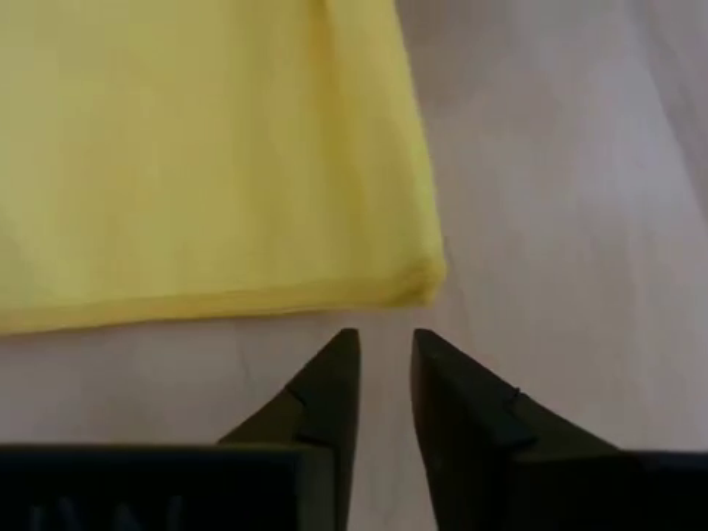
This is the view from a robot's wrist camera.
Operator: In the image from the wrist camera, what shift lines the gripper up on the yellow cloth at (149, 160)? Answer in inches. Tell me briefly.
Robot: Jog 2.6 inches left and 1.5 inches up.
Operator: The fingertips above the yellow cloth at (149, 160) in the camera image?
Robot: No.
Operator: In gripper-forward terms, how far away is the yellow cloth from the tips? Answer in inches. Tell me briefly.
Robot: Close to 1.6 inches.
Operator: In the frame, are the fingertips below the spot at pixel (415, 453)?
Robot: No.
